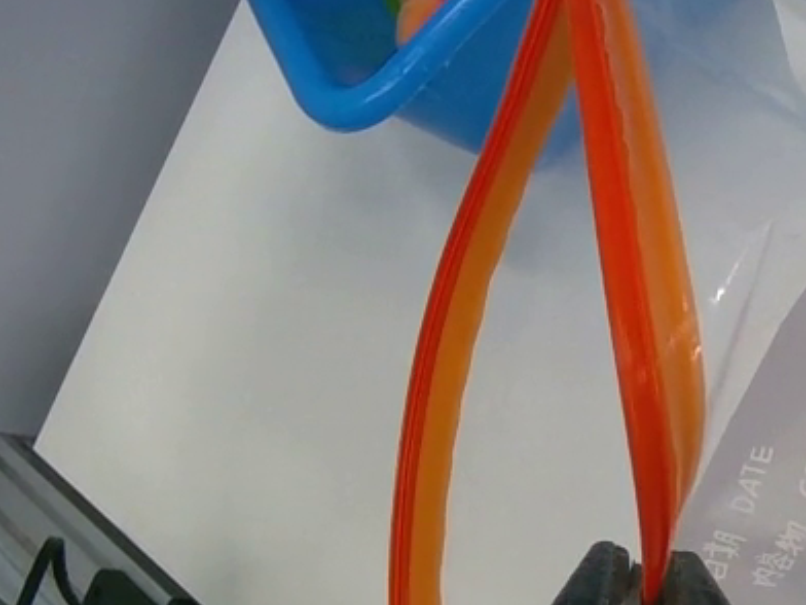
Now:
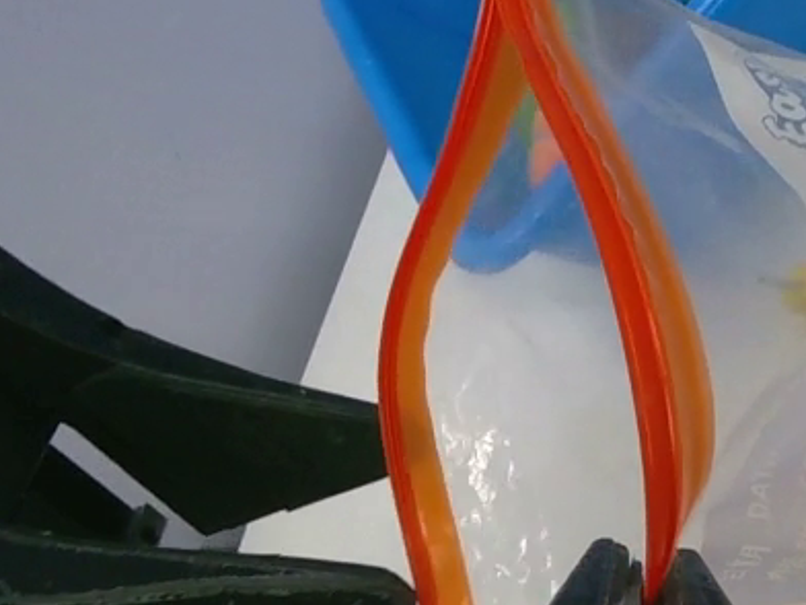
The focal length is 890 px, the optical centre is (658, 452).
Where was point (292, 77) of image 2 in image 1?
out of view
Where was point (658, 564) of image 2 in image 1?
on the gripper
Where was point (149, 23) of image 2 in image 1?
out of view
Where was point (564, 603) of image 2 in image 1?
on the gripper
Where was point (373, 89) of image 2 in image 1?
out of view
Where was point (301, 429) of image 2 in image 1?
moved
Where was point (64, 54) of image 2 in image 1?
out of view
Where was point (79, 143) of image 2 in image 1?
out of view
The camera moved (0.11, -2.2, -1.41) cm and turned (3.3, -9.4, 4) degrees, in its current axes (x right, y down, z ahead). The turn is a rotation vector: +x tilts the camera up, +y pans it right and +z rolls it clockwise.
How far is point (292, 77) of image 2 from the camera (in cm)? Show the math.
Same point in image 1: out of view, so can't triangulate
Depth ≈ 65.8 cm
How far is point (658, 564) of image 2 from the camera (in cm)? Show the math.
Same point in image 1: it moves with the camera, so can't triangulate
Depth ≈ 12.4 cm
